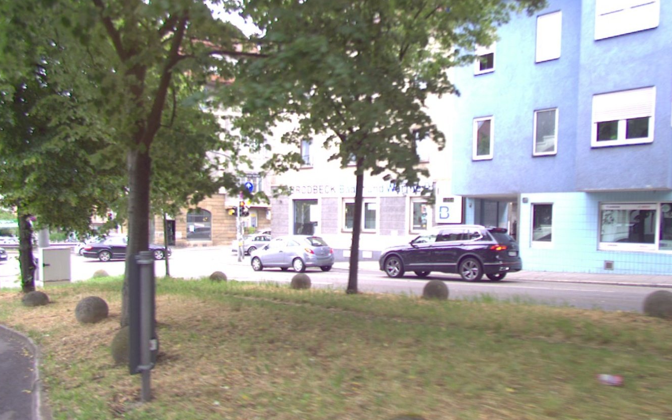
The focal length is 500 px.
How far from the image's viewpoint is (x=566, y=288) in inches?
479

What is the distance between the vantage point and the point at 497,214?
25005mm

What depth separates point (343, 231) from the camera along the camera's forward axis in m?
26.1

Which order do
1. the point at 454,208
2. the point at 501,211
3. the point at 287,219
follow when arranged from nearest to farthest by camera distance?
the point at 454,208
the point at 501,211
the point at 287,219

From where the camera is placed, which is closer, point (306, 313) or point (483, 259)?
point (306, 313)

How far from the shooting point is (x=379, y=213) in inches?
1174

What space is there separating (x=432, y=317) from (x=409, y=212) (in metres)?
17.0

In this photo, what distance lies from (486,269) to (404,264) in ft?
9.19

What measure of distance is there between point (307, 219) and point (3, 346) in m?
23.6

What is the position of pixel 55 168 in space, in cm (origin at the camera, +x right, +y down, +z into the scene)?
(-579, -82, 1082)

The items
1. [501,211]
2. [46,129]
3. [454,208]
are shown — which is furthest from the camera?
[501,211]

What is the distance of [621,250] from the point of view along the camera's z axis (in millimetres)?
15865

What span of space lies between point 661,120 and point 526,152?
4599 mm

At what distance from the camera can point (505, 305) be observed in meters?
7.87

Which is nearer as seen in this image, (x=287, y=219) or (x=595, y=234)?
(x=595, y=234)

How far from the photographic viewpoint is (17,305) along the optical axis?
34.8 ft

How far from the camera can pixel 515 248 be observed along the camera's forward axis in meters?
14.4

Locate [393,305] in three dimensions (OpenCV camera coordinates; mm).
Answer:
(957, 1540, 8177)

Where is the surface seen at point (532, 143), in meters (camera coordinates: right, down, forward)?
(7.15, -2.33, 18.04)

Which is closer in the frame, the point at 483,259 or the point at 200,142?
the point at 200,142

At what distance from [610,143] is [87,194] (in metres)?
14.6

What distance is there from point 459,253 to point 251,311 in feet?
26.7

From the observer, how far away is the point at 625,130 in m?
17.6
